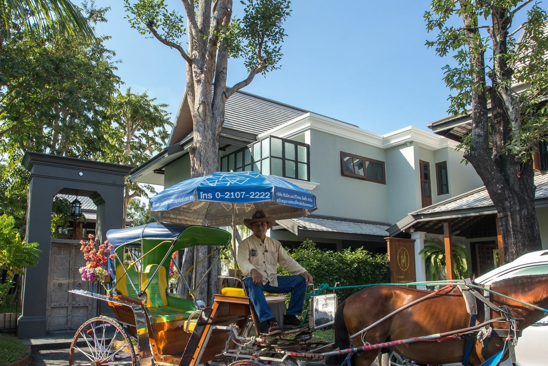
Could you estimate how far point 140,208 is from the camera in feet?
138

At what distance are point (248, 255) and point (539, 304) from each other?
300 cm

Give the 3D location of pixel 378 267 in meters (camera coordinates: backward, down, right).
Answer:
(-14.97, 2.78, 3.40)

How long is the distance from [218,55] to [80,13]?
7.48 meters

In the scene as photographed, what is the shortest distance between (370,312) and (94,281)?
6.78m

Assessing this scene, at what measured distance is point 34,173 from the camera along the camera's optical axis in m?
10.1

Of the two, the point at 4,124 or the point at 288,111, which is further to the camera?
the point at 288,111

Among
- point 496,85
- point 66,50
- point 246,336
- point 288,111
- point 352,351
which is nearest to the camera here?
point 352,351

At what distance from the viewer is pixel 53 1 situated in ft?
12.7

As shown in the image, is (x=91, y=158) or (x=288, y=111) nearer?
(x=91, y=158)

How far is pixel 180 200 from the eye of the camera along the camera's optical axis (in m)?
5.39

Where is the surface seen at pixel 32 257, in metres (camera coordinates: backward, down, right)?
(-7.98, 1.35, -4.38)

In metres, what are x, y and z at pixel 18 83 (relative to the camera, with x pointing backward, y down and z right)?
(-15.24, -3.32, -8.61)

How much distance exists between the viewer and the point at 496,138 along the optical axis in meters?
9.86

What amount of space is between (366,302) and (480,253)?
1388cm

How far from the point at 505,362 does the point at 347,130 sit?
14.7 m

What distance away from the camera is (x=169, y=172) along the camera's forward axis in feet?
69.5

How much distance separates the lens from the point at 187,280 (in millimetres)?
10399

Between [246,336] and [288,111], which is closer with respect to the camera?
[246,336]

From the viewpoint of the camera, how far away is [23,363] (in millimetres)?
7291

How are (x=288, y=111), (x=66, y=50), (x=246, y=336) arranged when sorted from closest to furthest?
(x=246, y=336), (x=66, y=50), (x=288, y=111)

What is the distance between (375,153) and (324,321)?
16.5m

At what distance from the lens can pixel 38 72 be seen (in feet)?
49.7
